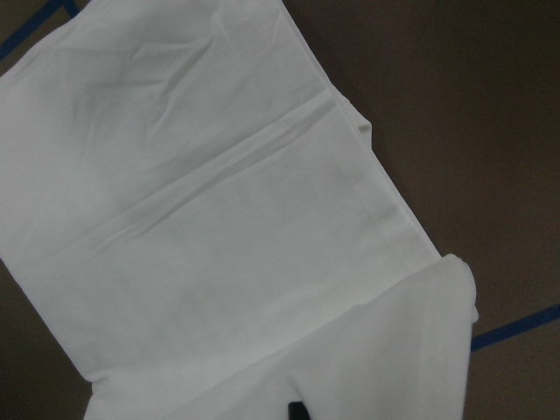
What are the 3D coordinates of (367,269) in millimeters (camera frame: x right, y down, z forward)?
(65, 46, 305)

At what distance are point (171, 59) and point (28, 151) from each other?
157 mm

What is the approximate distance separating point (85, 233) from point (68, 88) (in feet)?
0.400

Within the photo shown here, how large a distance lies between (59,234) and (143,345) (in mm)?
123

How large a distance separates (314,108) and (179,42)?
0.115 meters

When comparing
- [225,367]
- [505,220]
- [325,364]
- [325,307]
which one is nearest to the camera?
[325,364]

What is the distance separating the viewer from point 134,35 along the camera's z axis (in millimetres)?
311

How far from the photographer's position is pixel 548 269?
283mm

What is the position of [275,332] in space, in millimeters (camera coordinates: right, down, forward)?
(-5, 100, 326)

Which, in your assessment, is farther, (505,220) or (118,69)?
(118,69)

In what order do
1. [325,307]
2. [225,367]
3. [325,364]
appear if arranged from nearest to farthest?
1. [325,364]
2. [325,307]
3. [225,367]

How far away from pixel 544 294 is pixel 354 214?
0.144 meters

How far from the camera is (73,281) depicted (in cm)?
36.5

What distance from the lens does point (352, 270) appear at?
0.308 metres

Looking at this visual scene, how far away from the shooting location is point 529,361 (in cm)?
29.6

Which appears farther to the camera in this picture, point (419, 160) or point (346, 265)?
point (346, 265)

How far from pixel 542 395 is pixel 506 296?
0.082 meters

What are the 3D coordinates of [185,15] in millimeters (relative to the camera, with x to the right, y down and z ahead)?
(-71, -144, 301)

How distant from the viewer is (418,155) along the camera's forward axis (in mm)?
287

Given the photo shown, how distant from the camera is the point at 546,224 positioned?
27.8cm

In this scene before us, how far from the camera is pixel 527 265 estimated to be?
0.934 feet

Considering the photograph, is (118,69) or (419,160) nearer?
(419,160)

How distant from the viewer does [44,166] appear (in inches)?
13.79
